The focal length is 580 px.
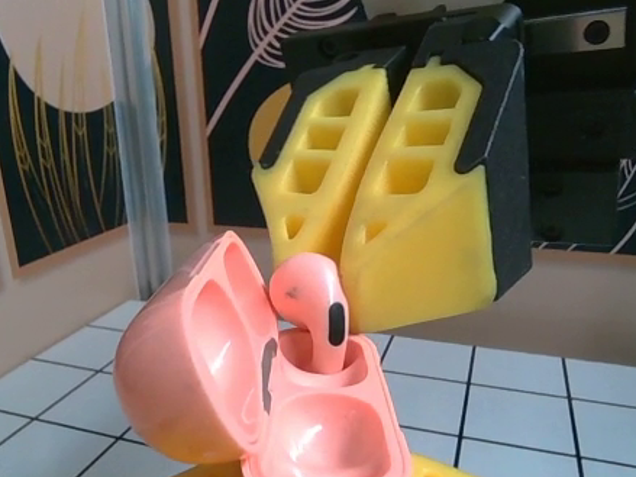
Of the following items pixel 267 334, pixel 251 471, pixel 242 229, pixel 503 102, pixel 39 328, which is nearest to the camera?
pixel 251 471

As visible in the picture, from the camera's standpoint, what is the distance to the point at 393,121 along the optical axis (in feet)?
0.432

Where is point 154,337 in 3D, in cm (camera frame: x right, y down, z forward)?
(-2.0, 1.2, 7.0)

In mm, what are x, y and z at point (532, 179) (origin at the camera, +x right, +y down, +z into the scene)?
(61, -17, 166)

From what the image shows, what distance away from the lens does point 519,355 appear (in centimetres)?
66.6

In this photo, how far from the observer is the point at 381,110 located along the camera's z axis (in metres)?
0.142

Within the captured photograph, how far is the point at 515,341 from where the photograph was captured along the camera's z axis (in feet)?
2.422

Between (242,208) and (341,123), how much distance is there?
69.0cm

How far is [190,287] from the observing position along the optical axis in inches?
3.02

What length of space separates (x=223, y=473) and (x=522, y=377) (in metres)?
0.597

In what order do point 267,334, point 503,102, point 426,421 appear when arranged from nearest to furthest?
point 267,334
point 503,102
point 426,421

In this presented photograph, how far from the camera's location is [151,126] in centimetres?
81.6

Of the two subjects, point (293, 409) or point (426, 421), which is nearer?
point (293, 409)

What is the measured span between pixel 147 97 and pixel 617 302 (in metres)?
0.667

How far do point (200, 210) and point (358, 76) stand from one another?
0.717 metres

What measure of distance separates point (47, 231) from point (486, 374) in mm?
541

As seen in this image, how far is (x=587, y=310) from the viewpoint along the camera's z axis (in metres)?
0.704

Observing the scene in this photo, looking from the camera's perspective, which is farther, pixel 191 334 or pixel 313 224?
pixel 313 224

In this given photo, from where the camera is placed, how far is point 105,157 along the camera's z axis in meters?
0.784

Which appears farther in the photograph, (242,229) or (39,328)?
(242,229)

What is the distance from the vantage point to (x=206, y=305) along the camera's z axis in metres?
0.079

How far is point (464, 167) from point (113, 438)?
0.499 m

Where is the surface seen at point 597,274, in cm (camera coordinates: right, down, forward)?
(33.5, 4.4, 69.1)
